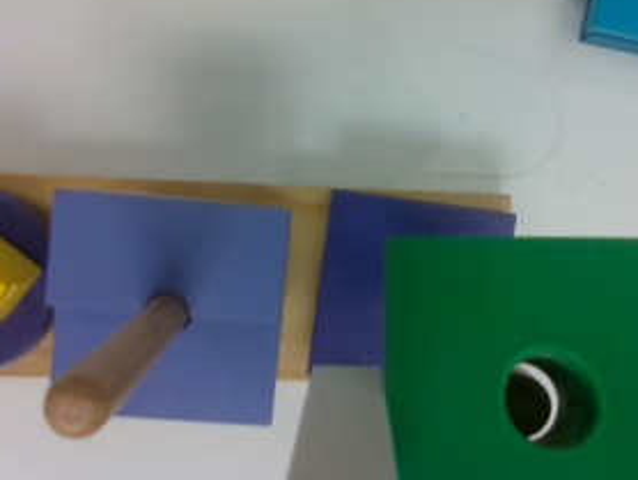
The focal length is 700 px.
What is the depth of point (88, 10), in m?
0.316
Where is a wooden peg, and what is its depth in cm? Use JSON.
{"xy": [86, 396], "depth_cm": 14.3}
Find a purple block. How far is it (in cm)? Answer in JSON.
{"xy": [363, 221], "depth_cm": 29.1}
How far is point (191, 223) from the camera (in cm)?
23.7
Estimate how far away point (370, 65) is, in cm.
32.7
